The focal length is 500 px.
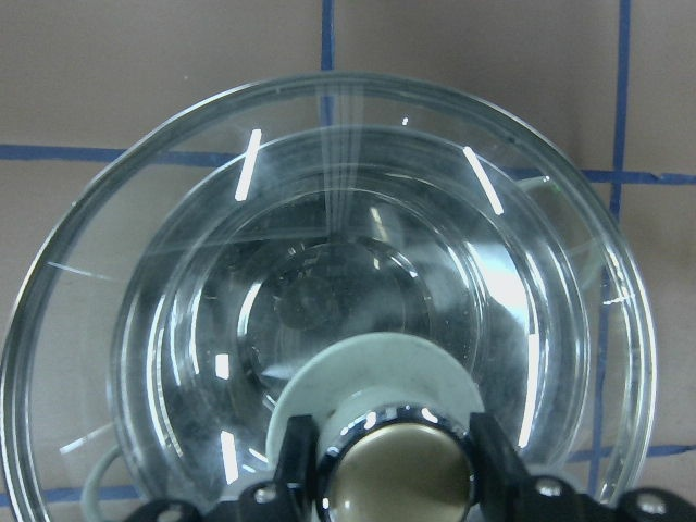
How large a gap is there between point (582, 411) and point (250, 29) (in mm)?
323

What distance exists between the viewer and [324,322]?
24.7 cm

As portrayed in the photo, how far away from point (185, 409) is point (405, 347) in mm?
111

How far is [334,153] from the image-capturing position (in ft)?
0.742

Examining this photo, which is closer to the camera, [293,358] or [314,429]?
[314,429]

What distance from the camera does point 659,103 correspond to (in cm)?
42.5

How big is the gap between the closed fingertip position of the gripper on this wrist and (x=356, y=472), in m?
0.027

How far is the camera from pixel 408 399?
152 millimetres

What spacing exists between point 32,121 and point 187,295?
0.216 m

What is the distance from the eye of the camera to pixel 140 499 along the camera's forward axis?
20.4cm

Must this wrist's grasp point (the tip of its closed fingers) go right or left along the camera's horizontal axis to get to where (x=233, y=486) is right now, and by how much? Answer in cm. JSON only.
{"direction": "left", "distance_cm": 6.2}

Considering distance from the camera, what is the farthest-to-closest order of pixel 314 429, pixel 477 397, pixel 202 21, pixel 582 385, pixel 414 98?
pixel 202 21, pixel 582 385, pixel 414 98, pixel 477 397, pixel 314 429

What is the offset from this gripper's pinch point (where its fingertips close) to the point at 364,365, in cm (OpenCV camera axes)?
(-0.8, -2.4, 0.3)

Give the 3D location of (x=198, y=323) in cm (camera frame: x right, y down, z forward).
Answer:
(-7.0, 2.9, 22.8)

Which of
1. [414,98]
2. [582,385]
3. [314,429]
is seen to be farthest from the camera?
[582,385]

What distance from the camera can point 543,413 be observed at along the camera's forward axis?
0.769 ft

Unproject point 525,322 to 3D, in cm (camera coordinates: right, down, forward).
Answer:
(8.1, 2.9, 23.7)

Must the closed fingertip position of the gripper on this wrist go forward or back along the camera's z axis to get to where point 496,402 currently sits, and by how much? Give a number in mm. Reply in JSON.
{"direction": "forward", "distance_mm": 82}

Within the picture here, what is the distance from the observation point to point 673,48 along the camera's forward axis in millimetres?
423

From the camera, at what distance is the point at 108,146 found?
0.351 meters

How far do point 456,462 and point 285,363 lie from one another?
0.408ft

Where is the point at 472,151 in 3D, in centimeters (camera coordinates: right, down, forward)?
(5.2, -4.7, 21.7)

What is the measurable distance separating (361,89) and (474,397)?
12.5cm

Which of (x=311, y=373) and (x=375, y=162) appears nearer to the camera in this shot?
(x=311, y=373)

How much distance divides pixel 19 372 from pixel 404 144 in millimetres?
179

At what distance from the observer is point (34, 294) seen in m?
0.186

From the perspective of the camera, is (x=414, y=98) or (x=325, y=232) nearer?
(x=414, y=98)
